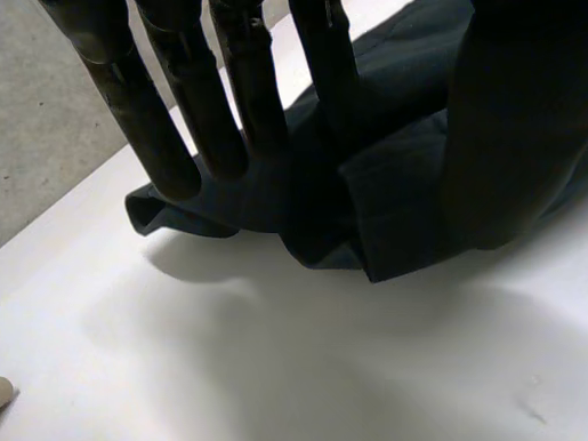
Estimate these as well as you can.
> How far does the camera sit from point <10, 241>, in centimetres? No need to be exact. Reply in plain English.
48 centimetres from the camera.
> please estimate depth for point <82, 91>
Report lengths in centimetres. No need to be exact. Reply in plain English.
The depth is 51 centimetres.
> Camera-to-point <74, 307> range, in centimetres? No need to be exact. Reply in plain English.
27 centimetres from the camera.
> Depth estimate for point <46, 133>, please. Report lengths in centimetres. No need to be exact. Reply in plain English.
Somewhere near 50 centimetres.
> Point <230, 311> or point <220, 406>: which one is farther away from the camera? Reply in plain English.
Point <230, 311> is more distant.
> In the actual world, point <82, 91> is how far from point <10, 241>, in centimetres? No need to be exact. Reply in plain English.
~18 centimetres
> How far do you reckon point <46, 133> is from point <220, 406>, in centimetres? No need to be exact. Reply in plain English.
Close to 45 centimetres.
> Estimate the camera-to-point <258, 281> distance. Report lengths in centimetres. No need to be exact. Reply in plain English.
I'd say 20 centimetres.
